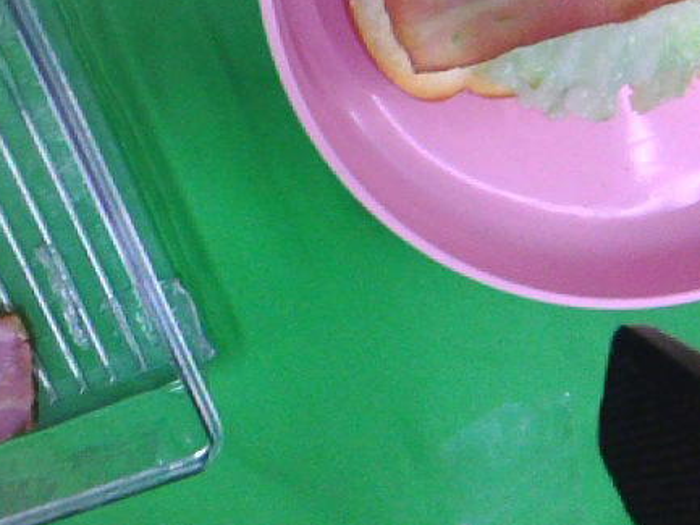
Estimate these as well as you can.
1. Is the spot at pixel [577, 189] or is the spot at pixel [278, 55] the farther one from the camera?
The spot at pixel [577, 189].
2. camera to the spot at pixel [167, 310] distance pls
264 millimeters.
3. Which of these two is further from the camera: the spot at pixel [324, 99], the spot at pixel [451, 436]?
The spot at pixel [451, 436].
